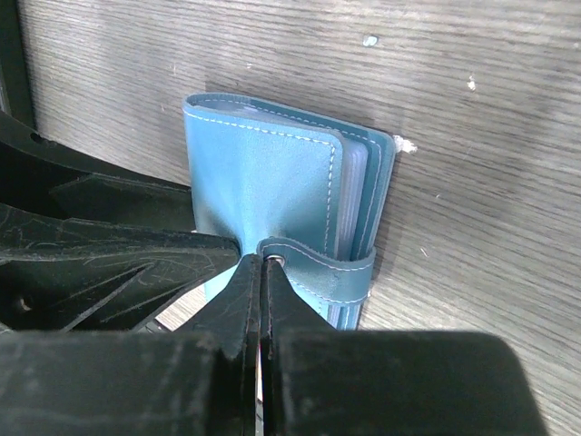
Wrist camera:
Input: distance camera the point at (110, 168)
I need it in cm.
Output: 15.9
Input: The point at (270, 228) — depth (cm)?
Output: 14.9
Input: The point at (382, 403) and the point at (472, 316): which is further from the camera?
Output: point at (472, 316)
